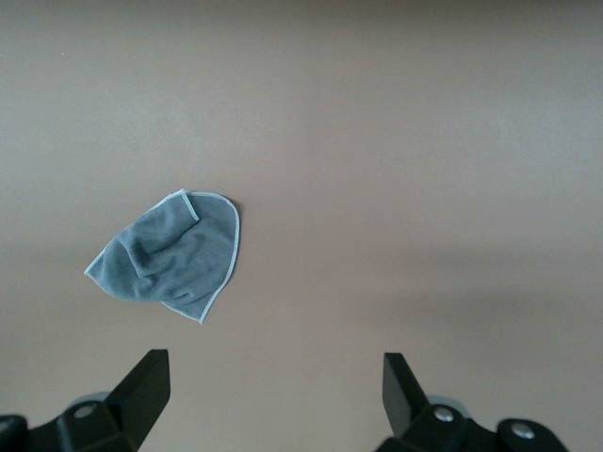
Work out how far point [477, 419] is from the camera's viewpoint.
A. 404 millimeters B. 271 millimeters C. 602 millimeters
C.
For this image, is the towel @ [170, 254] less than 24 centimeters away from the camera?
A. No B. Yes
A.
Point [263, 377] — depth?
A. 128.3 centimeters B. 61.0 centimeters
B.
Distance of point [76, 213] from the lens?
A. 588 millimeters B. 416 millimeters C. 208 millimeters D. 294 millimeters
A.
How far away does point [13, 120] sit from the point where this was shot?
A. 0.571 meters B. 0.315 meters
A.
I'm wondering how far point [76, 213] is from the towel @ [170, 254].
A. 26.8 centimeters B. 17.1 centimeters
B.
